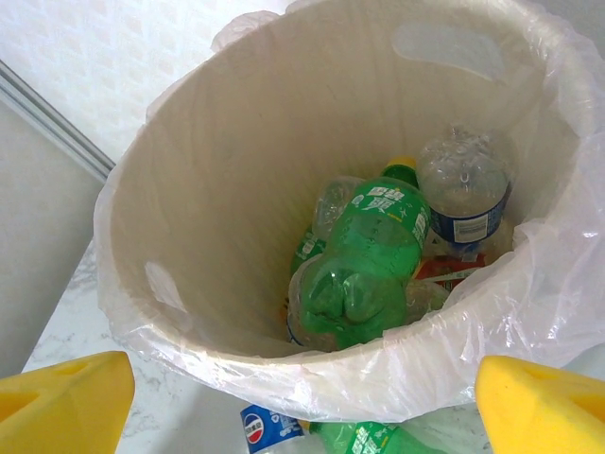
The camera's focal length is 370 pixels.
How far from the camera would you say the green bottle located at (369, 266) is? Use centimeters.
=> 20.8 cm
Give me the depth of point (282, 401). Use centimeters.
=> 15.9 cm
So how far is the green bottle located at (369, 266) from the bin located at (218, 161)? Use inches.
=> 6.7 in
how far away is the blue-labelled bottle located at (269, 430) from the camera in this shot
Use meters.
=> 0.358 m
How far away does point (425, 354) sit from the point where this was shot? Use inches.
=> 5.0 in
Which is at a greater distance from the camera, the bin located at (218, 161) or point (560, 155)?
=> The bin located at (218, 161)
